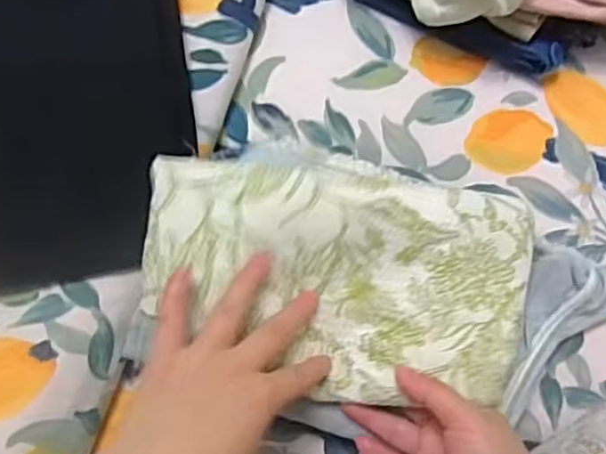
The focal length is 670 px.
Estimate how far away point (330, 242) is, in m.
0.407
